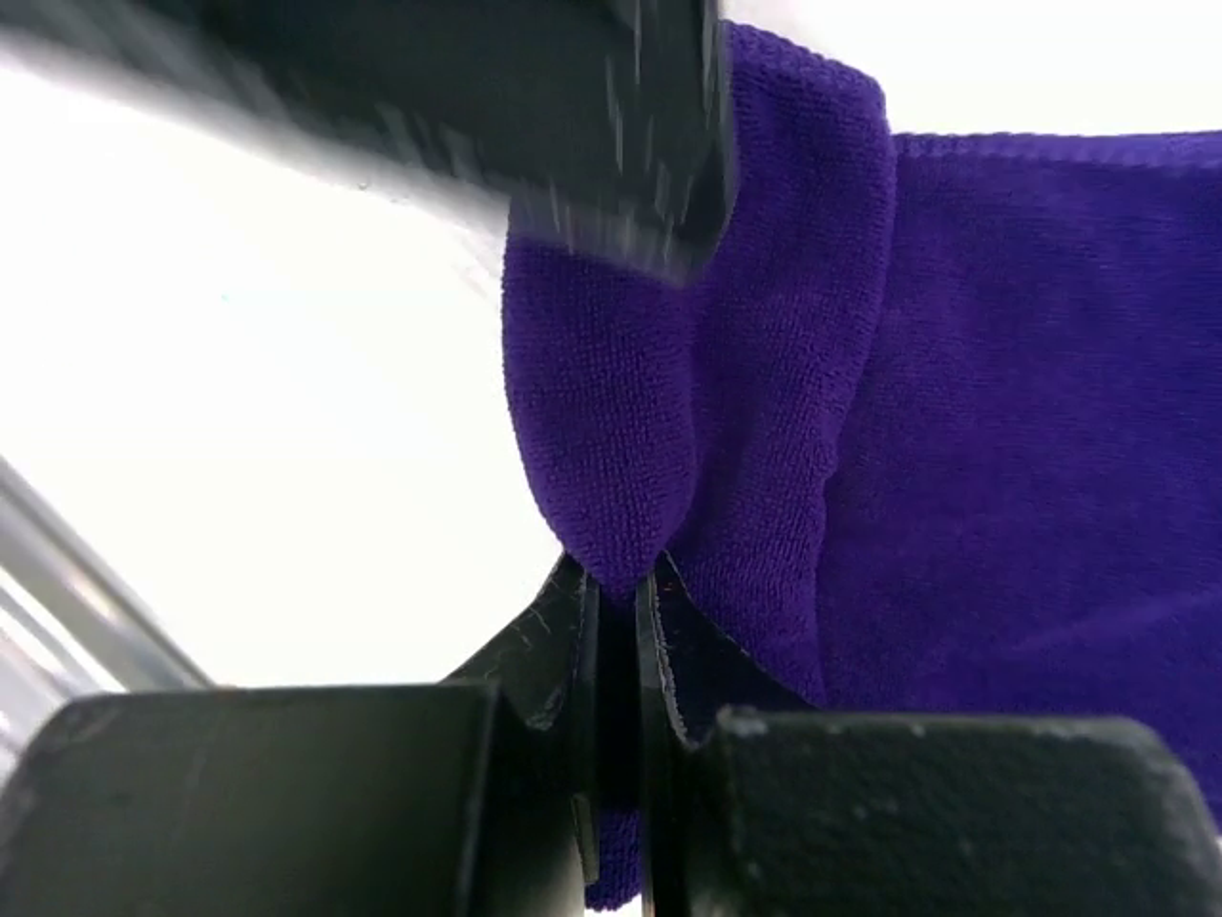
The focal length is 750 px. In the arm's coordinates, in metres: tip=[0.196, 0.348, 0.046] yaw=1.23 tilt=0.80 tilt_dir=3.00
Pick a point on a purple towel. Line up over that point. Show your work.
Purple towel: at (913, 440)
Where the gripper would land: (651, 528)
Offset right in the picture ≈ 0.057 m
Offset up in the picture ≈ 0.024 m
Picture right, in the arm's axes = (cos(yaw), sin(yaw)) = (cos(1.23), sin(1.23)) = (0.334, 0.942)
Picture up, in the arm's axes = (-sin(yaw), cos(yaw)) = (-0.942, 0.334)
Move = offset right · picture right + offset up · picture up = 0.057 · (0.334, 0.942) + 0.024 · (-0.942, 0.334) = (-0.004, 0.062) m
Goal = tip + move = (0.196, 0.348) + (-0.004, 0.062) = (0.192, 0.410) m
Length of the move = √((-0.004)² + 0.062²) = 0.062 m
Lined up already (within 0.02 m)? 0.062 ≥ 0.02, so no
